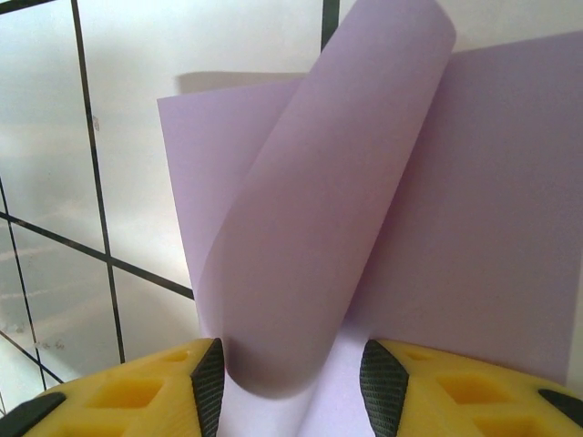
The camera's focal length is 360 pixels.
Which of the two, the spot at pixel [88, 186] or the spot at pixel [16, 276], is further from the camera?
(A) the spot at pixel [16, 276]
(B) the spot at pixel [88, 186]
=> (A)
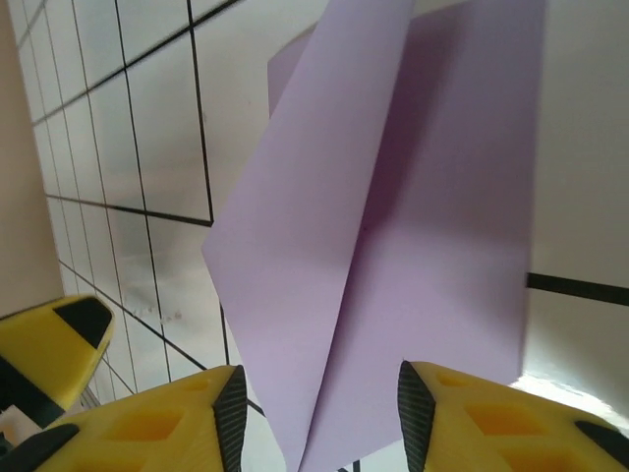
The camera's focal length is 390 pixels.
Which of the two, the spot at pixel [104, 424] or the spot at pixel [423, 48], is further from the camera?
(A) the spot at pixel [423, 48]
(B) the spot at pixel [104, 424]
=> (A)
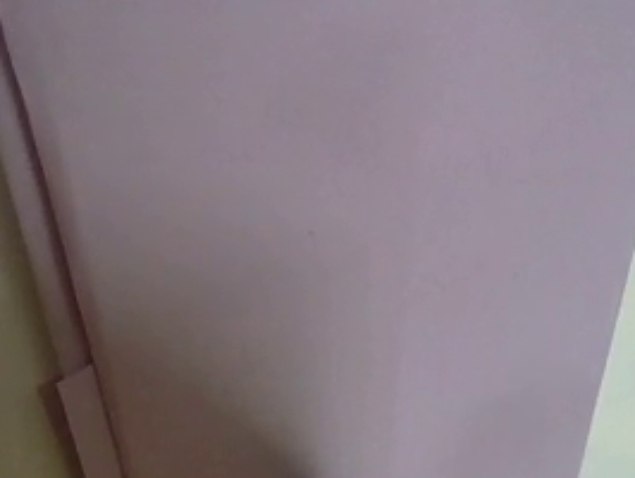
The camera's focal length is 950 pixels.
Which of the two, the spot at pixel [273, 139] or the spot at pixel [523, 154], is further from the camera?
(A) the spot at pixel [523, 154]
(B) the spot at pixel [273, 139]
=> (A)
